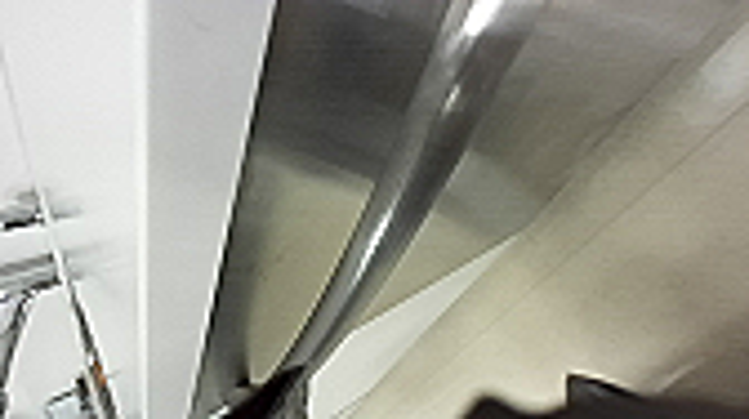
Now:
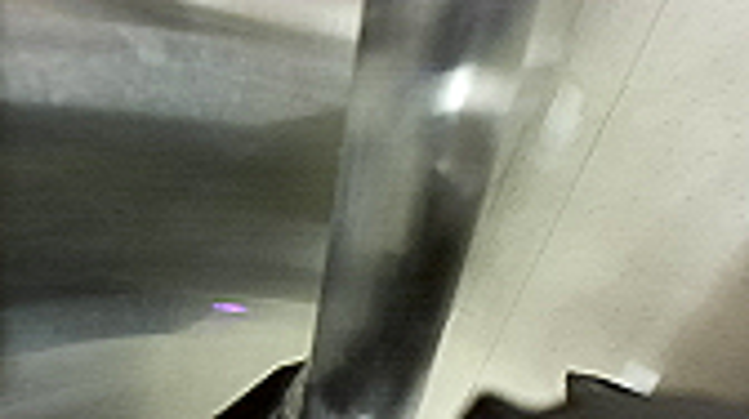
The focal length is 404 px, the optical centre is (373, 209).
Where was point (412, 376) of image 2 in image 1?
[414, 211]
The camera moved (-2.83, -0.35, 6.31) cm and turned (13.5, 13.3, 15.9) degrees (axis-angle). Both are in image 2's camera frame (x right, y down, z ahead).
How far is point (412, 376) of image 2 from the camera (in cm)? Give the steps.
In image 1: (414, 211)
Lens distortion: small
Without the rotation = (414, 211) rotated by (-13.5, -13.3, -15.9) degrees = (333, 309)
Disparity in x = 333 - 412 = -79 px
Pixels from centre = 333 - 373 = -40 px
Depth = (focal length · move right - pixels from centre · move ahead) / disparity = (404 · (-2.83) - (-40) · 6.31) / (-79) = (-1143.32 - (-252.4)) / (-79) = -890.92 / (-79) = 11.3 cm
